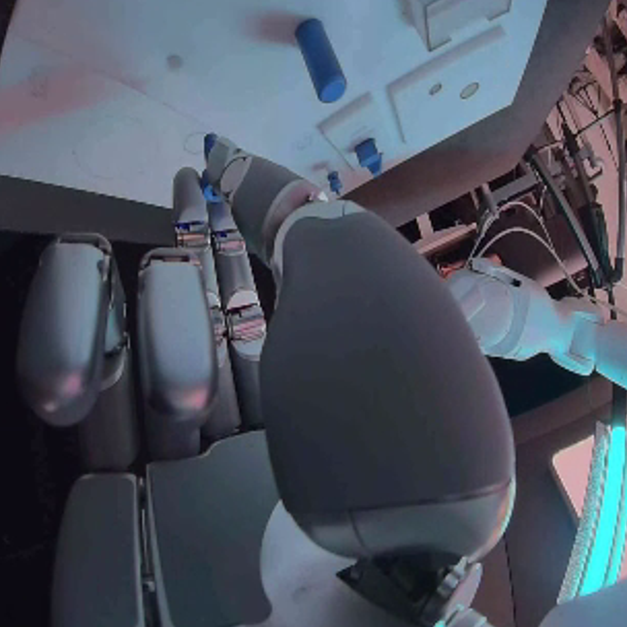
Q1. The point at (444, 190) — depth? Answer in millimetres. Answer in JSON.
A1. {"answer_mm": 567}

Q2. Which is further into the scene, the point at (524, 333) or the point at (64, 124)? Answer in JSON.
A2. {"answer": "point at (524, 333)"}

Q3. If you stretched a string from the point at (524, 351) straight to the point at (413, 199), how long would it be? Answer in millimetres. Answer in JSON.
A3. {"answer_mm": 322}

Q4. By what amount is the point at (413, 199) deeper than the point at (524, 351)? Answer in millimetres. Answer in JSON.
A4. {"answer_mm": 173}

